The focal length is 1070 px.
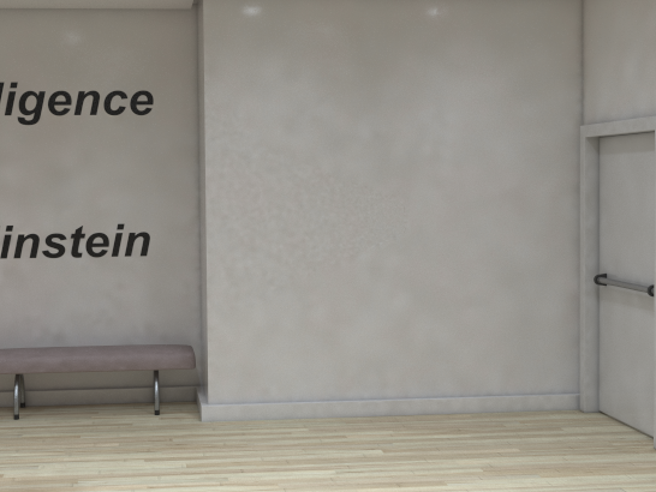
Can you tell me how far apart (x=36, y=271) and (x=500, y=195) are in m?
4.08

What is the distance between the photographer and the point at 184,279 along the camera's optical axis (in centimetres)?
951

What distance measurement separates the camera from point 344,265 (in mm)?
8896

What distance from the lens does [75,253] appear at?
30.6ft

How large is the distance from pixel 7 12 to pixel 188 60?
163 centimetres

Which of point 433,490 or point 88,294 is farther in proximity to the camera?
point 88,294

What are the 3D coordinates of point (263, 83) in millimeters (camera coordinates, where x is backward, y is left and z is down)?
(-8687, 527, -1333)

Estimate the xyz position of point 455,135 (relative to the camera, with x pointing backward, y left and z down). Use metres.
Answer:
(-9.00, -1.06, -0.93)

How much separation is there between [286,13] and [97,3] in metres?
1.64

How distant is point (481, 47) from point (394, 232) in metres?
1.71

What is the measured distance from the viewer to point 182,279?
374 inches

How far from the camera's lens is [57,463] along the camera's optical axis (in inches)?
290

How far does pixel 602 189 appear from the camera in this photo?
8.97 metres

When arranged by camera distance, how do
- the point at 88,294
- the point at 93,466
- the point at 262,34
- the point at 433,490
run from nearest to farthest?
the point at 433,490 < the point at 93,466 < the point at 262,34 < the point at 88,294

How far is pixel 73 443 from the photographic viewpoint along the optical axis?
7.95 m

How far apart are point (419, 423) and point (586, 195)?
234cm

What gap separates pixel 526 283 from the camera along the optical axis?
9.18 metres

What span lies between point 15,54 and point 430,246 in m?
3.97

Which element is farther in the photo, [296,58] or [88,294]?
[88,294]

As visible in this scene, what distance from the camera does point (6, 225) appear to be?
30.2ft

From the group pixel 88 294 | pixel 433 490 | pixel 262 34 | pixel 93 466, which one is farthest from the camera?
pixel 88 294

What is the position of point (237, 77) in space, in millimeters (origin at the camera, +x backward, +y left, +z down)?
(-8648, 741, -1379)

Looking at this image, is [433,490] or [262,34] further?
[262,34]
